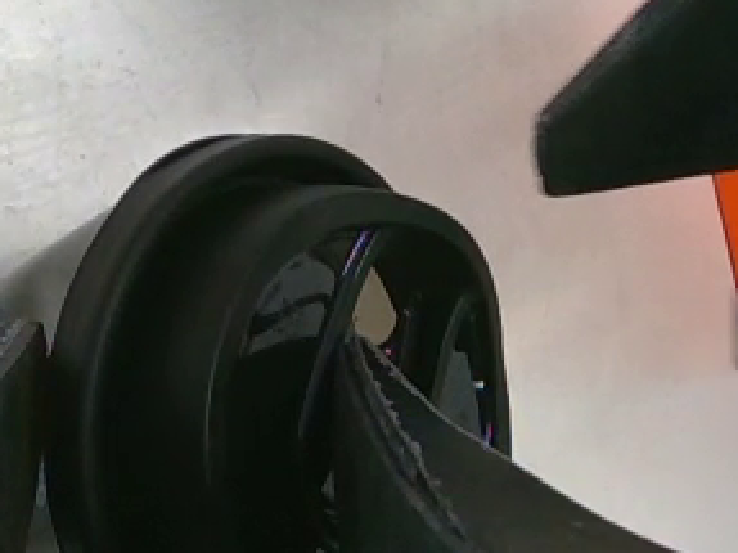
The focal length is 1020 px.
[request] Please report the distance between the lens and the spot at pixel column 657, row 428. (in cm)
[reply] Approx. 44.4cm.
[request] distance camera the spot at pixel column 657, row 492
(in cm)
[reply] Approx. 43.5cm.
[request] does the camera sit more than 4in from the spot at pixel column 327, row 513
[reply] Yes.
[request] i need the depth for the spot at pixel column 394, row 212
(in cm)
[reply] Approx. 14.8cm.
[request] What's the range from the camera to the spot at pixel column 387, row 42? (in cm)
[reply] Approx. 34.6cm.
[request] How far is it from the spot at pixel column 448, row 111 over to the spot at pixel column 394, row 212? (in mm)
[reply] Approx. 225mm.
